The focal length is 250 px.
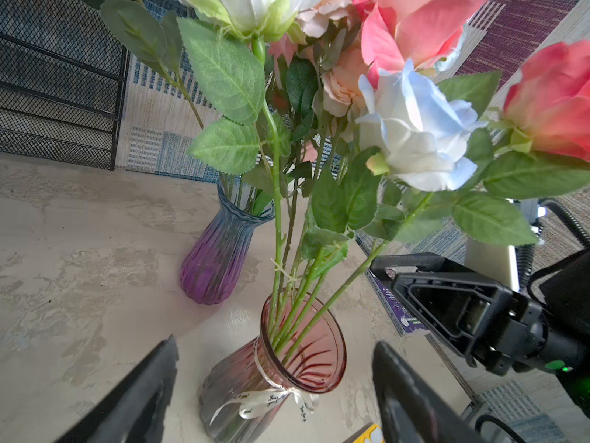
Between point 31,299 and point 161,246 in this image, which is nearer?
point 31,299

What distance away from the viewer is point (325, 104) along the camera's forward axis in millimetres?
198

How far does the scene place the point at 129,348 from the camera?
13.50 inches

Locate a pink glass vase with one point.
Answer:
[241,383]

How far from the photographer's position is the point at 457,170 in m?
0.146

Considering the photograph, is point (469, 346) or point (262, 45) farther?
point (469, 346)

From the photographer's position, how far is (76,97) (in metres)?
0.432

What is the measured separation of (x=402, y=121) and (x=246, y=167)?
3.76 inches

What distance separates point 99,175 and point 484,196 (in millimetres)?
665

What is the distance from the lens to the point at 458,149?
136 millimetres

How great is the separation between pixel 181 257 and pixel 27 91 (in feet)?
1.270

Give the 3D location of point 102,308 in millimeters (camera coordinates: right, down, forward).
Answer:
(-294, 123, 356)

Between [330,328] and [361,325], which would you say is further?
[361,325]

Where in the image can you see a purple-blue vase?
(221, 250)

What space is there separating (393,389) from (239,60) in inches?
6.40

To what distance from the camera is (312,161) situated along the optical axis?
22.9cm

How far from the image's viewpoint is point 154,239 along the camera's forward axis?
0.483 m

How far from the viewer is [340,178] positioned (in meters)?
0.200

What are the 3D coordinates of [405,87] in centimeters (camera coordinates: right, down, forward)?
(5.6, -6.4, 13.0)
